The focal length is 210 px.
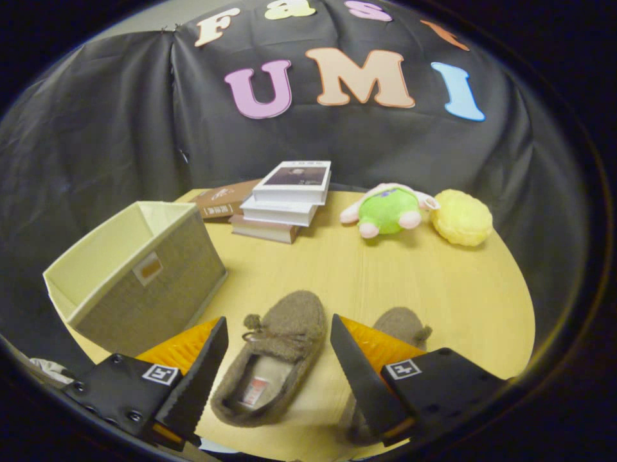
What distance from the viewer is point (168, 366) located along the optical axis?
0.198 ft

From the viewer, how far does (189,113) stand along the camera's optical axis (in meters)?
0.733

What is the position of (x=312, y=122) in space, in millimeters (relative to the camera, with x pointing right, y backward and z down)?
(30, -714, -477)

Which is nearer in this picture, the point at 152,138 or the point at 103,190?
the point at 103,190

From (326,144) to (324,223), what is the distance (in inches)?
17.18

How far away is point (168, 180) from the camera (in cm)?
81.8

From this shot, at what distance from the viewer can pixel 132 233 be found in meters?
0.324

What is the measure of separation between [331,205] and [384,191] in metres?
0.196

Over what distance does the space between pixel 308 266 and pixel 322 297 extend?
0.278ft

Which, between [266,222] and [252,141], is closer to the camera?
[266,222]

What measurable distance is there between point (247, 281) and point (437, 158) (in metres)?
0.779

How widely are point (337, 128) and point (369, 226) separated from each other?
51.5cm

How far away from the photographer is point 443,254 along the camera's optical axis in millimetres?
388

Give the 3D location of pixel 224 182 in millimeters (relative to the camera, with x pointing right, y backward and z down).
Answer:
(-403, -950, -278)

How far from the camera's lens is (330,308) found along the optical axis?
300 millimetres

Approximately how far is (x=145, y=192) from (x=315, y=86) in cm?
87.8

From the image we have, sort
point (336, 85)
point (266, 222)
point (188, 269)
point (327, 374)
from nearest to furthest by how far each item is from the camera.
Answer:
point (327, 374) → point (188, 269) → point (266, 222) → point (336, 85)

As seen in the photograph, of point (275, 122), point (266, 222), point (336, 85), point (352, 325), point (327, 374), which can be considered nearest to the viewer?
point (352, 325)

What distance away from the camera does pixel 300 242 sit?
454mm

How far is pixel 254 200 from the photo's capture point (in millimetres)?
486

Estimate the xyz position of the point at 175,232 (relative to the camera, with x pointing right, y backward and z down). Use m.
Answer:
(-0.176, -0.242, 0.001)

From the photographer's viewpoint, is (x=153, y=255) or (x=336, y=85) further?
(x=336, y=85)

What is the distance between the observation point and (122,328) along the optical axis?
0.483ft
